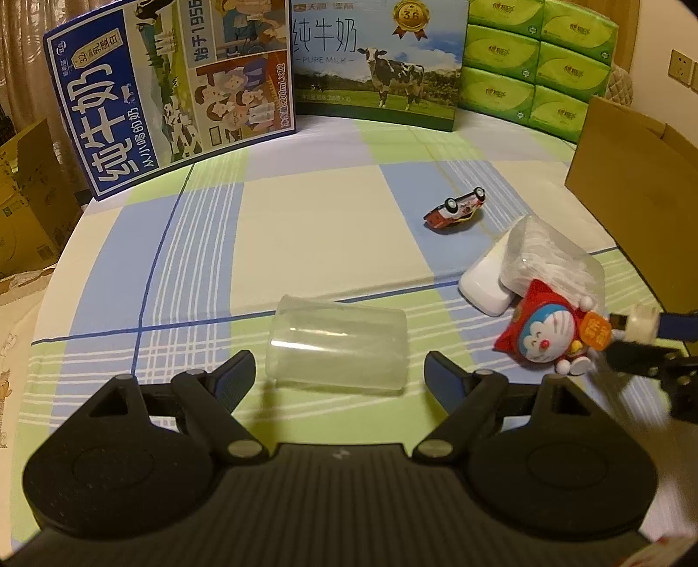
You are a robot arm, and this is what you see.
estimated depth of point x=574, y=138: 419 millimeters
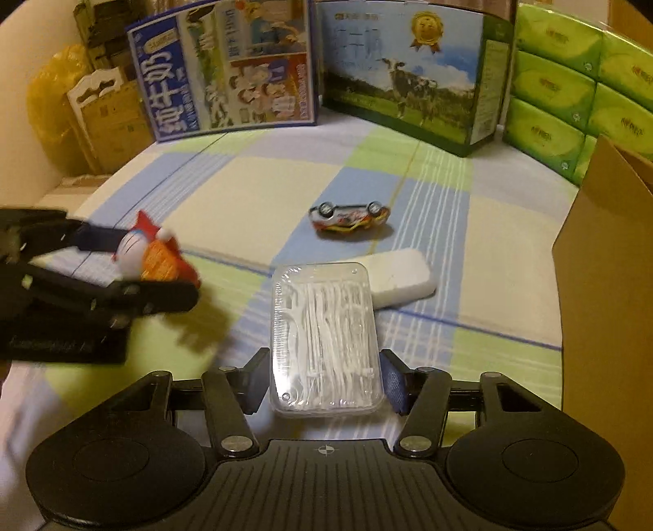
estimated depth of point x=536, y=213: 271 millimeters
